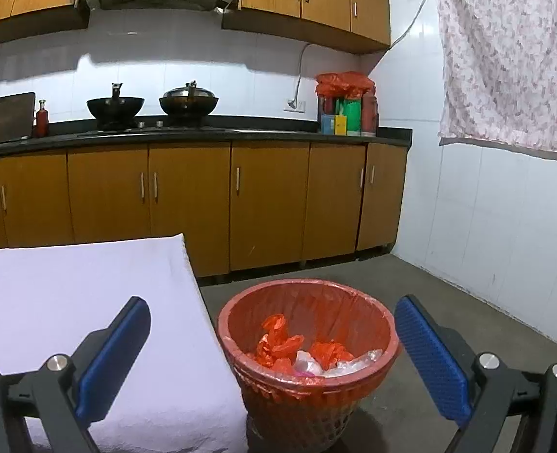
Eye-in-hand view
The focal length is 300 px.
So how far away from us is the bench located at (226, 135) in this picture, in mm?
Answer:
The depth is 1270 mm.
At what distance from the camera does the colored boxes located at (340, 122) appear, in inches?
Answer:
Maybe 73.4 in.
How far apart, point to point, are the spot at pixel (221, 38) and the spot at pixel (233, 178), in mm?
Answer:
Roughly 1022 mm.
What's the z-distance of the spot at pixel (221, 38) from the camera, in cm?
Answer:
161.1 cm, roughly.
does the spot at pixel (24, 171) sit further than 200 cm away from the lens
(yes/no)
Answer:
no
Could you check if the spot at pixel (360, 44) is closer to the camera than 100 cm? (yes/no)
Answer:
no
